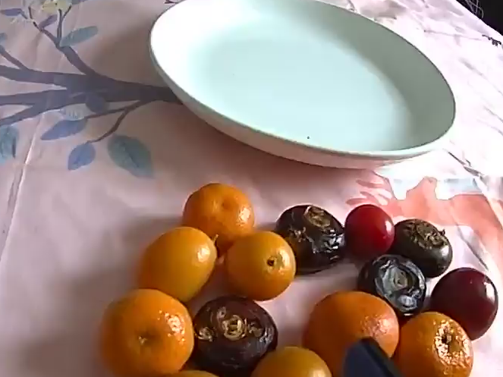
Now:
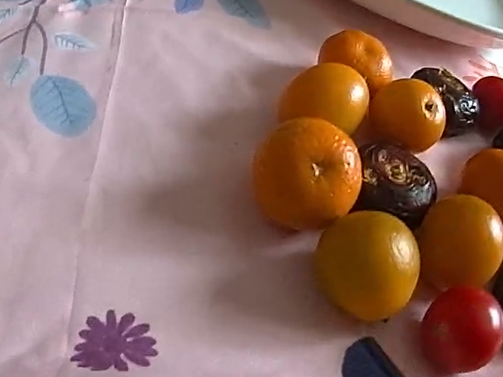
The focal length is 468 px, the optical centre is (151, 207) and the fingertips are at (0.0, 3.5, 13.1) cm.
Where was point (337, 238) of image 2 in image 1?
out of view
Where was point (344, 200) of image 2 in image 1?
[170, 362]
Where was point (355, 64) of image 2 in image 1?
[208, 223]
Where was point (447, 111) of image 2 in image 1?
[300, 257]
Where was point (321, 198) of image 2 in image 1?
[147, 363]
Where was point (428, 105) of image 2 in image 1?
[270, 261]
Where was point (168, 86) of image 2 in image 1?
[50, 247]
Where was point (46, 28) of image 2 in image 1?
out of view
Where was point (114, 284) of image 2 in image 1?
out of view
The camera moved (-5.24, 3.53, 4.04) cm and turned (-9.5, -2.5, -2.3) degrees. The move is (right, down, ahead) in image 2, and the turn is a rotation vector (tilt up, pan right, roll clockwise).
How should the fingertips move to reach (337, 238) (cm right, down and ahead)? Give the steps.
Match in image 1: out of view, so can't triangulate
Depth by eye ≈ 14.1 cm
Right of the camera ≈ 5.9 cm
Down from the camera ≈ 1.0 cm
From the fingertips = (right, down, depth) - fingertips = (5.9, 1.0, 14.1) - (0.0, 3.5, 13.1) = (5.9, -2.5, 1.0) cm
If I closed now, would that point be between the fingertips? no
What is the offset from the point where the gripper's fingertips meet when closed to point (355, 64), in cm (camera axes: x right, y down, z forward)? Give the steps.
Match in image 1: (208, 223)
Lens distortion: too large to triangulate
Depth by eye ≈ 19.3 cm
Right of the camera ≈ 9.4 cm
Down from the camera ≈ -6.6 cm
From the fingertips = (right, down, depth) - fingertips = (9.4, -6.6, 19.3) - (0.0, 3.5, 13.1) = (9.4, -10.1, 6.2) cm
If I closed now, would that point be between the fingertips? no
